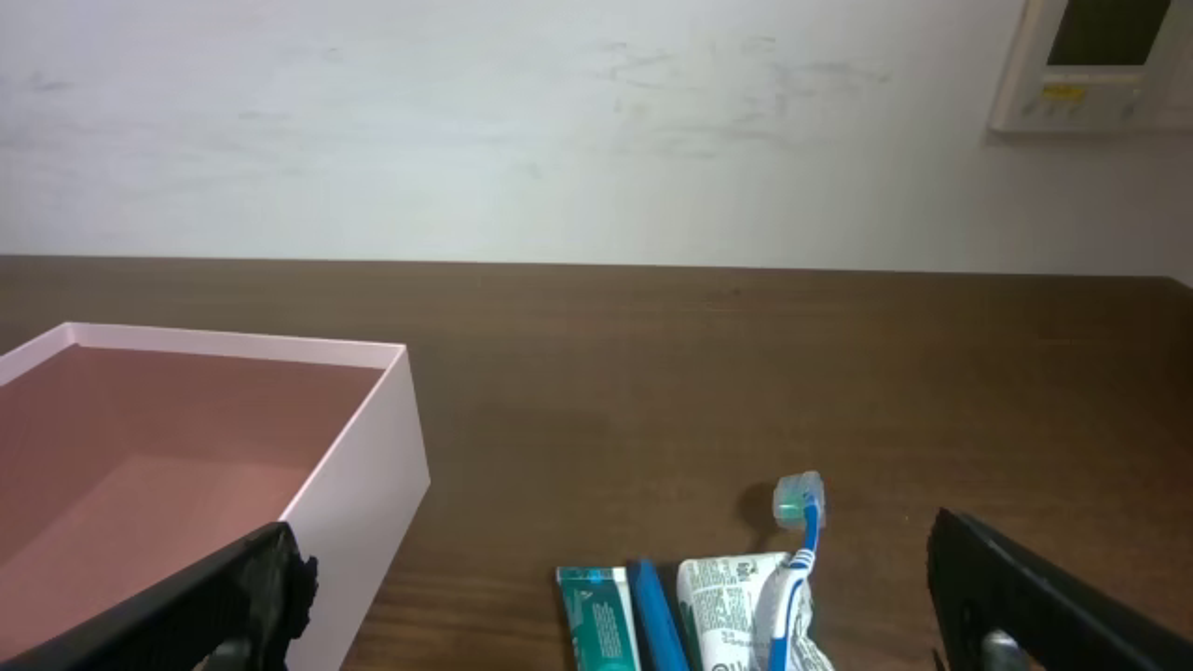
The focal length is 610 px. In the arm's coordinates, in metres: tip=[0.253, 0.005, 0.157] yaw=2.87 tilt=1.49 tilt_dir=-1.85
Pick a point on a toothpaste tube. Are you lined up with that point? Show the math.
Toothpaste tube: at (593, 588)
Where the gripper would land if lowered vertically: below the picture
Error right in the picture: about 0.002 m
Error up in the picture: about 0.118 m
Picture right, in the arm's axes = (cos(yaw), sin(yaw)) = (cos(2.87), sin(2.87)) = (-0.963, 0.268)
Picture up, in the arm's axes = (-sin(yaw), cos(yaw)) = (-0.268, -0.963)
Move = error right * picture right + error up * picture up = 0.002 * (-0.963, 0.268) + 0.118 * (-0.268, -0.963) = (-0.034, -0.113) m
Target = tip + move = (0.253, 0.005) + (-0.034, -0.113) = (0.219, -0.108) m
Length of the move = sqrt((-0.034)^2 + (-0.113)^2) = 0.118 m
Lined up (within 0.02 m)? 0.118 >= 0.02, so no
